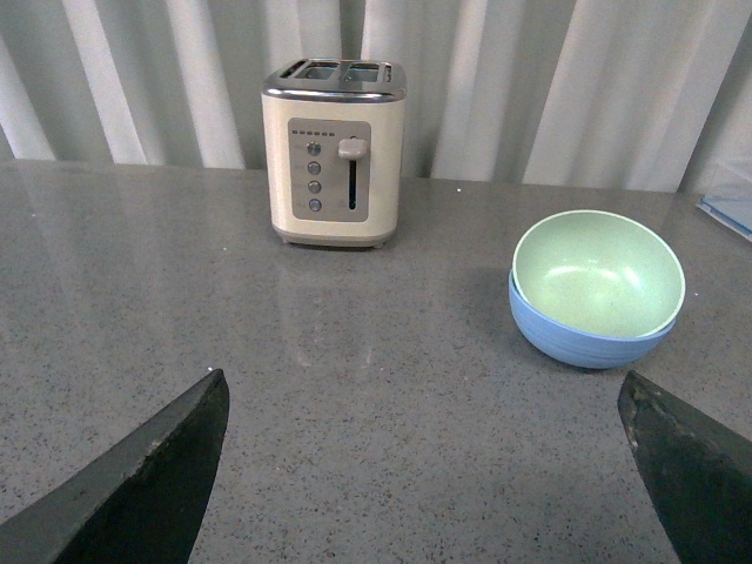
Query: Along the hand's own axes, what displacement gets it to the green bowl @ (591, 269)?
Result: 7.7 inches right / 5.4 inches down / 12.4 inches forward
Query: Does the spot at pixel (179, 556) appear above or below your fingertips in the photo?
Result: Below
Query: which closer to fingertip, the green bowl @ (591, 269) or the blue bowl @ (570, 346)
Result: The blue bowl
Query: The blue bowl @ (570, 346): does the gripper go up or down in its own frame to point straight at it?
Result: Down
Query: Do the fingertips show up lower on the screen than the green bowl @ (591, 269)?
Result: Yes
